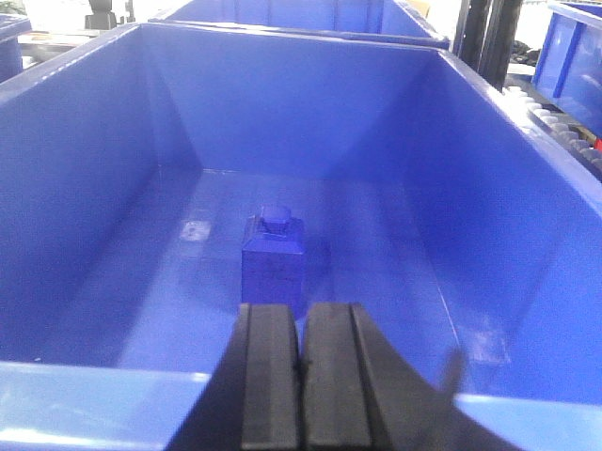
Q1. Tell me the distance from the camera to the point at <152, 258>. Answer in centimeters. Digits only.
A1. 42

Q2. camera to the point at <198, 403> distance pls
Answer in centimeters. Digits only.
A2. 8

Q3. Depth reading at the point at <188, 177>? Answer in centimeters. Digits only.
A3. 56

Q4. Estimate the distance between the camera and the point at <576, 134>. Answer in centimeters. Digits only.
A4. 79

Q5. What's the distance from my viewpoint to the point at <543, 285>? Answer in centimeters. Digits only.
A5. 26

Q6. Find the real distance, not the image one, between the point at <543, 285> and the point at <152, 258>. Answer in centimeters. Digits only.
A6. 32

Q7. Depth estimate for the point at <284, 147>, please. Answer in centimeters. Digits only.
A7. 57

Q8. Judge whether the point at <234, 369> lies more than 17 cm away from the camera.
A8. No

